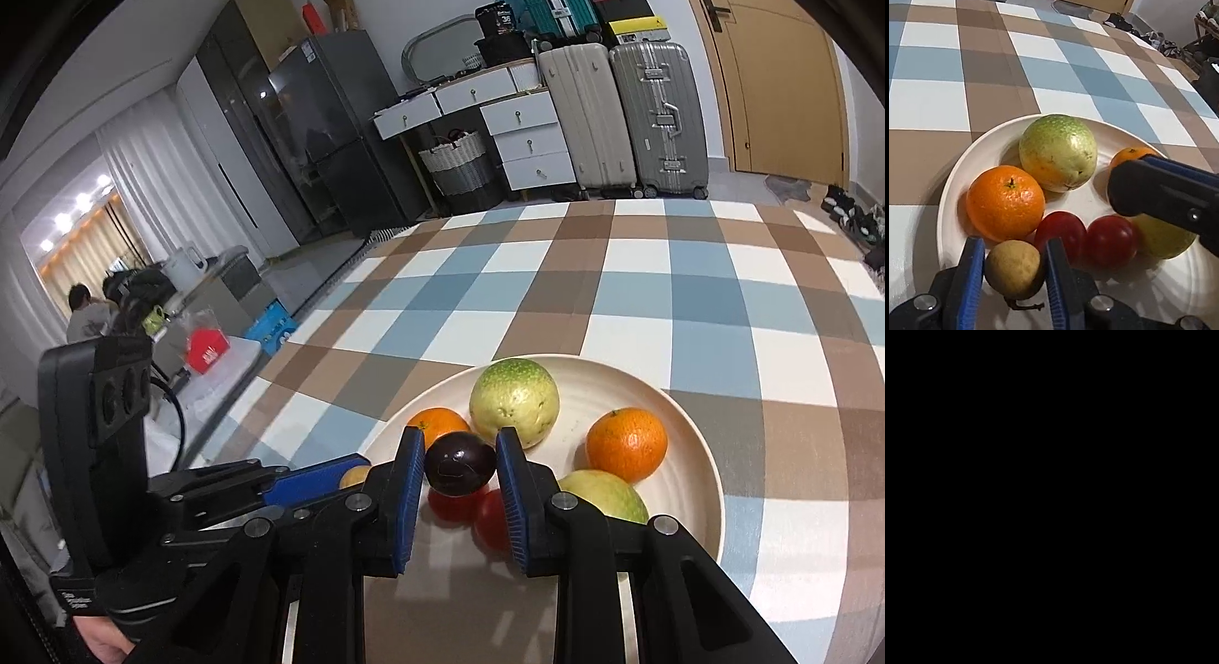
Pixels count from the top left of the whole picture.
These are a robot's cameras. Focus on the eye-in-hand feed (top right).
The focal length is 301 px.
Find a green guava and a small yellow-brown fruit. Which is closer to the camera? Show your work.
Green guava: at (1058, 153), depth ~ 16.6 cm
Small yellow-brown fruit: at (1013, 268), depth ~ 10.7 cm
Compare the depths: 10.7 < 16.6
Answer: small yellow-brown fruit
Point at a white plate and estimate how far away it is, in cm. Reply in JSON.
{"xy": [1184, 292], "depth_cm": 17.2}
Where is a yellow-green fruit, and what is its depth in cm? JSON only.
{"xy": [1164, 239], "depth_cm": 15.5}
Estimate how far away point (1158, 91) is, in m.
0.373
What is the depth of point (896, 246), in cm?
15.1
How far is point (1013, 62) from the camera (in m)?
0.309
